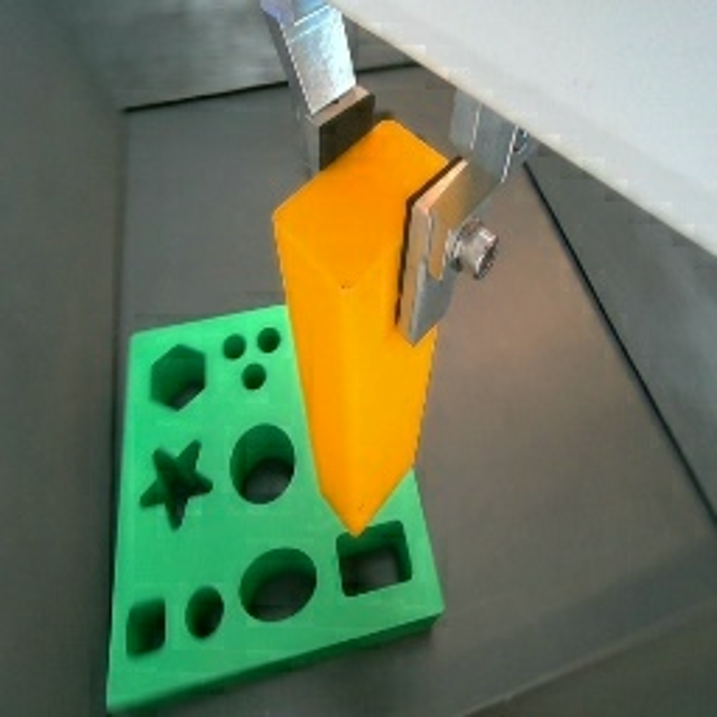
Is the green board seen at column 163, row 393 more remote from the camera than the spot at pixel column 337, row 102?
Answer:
yes
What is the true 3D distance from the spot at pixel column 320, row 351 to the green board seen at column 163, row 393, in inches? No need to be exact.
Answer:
Around 12 in.
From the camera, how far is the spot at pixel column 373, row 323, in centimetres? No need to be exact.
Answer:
13 cm or so.
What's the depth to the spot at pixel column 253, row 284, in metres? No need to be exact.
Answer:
Looks like 0.50 m.
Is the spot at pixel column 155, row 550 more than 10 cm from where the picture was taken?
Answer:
yes
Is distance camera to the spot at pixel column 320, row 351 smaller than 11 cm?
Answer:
no
